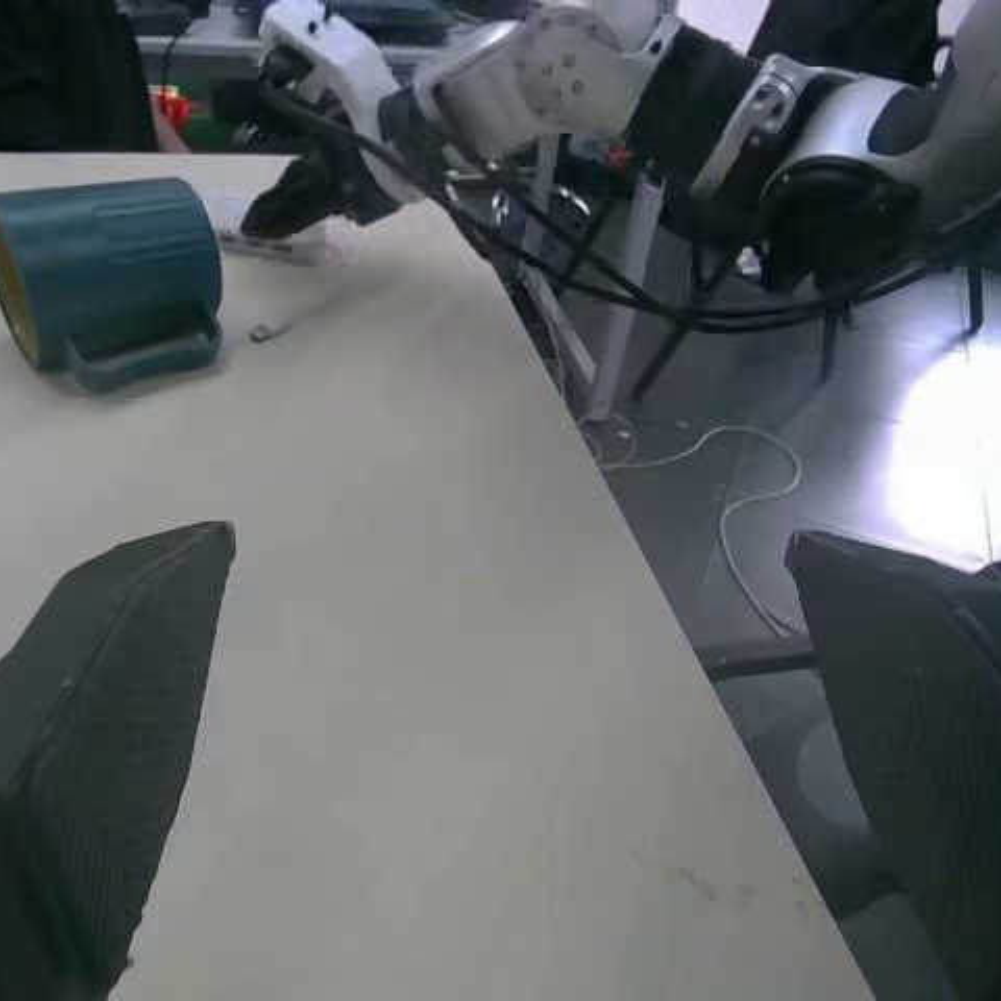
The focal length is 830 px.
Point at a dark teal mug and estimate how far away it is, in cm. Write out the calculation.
Pixel: (105, 270)
Opposite edges: (93, 187), (111, 388)
Size in the image = √((111 - 93)² + (388 - 187)²) = 202 px
Actual size ≈ 9.9 cm
Depth = focal length · actual size / size in the image = 830 · 9.9 / 202 = 40.7 cm
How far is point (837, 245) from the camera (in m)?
0.37
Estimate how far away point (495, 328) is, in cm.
48.9
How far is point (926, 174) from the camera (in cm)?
34.6
